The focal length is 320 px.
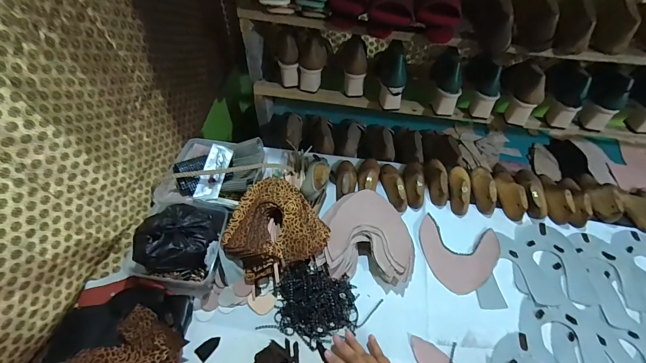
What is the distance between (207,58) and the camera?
3.058 feet

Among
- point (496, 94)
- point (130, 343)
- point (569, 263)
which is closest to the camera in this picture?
point (130, 343)

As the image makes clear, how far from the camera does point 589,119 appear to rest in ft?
2.585

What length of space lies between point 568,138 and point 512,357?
88.6cm

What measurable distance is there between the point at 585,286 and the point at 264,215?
0.659m

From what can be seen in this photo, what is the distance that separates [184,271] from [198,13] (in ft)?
2.207

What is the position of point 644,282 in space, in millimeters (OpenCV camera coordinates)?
(654, 205, 651)

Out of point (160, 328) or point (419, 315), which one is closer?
point (160, 328)

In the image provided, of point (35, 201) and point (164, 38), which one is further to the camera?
point (164, 38)

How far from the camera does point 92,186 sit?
593 mm

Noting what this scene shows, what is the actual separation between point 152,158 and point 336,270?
491 mm

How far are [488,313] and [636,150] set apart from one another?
38.06 inches

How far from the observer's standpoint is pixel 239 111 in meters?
1.327

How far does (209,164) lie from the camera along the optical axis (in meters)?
0.744

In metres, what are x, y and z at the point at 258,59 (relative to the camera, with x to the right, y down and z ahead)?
(-0.178, -0.335, 0.879)

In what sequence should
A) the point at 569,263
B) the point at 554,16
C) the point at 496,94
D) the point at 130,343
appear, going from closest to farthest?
the point at 130,343 < the point at 554,16 < the point at 569,263 < the point at 496,94

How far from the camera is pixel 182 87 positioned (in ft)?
2.712

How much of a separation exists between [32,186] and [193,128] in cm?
45.1

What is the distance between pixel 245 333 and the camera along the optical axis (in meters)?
0.579

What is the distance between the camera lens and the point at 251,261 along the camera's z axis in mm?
610

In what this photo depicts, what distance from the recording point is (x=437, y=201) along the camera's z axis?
2.440 ft

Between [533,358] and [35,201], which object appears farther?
[533,358]

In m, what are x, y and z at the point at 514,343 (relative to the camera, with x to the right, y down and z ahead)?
(0.345, 0.293, 0.577)
